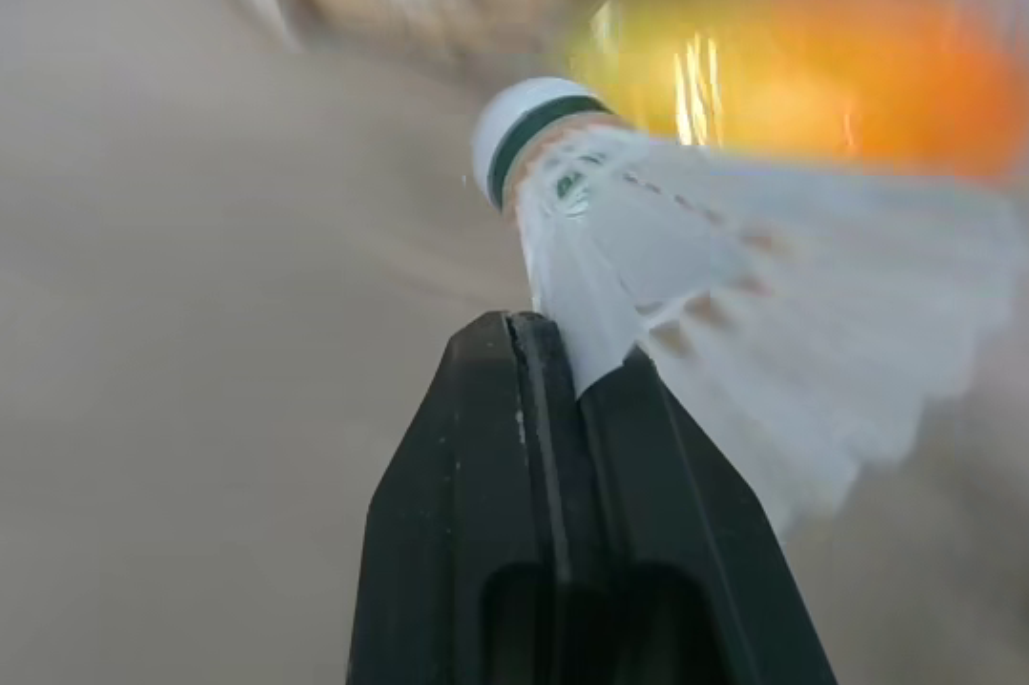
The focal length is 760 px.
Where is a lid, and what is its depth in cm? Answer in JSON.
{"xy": [527, 105], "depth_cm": 12.3}
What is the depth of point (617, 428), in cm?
6.6
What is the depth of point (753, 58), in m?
0.149
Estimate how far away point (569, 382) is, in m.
0.073
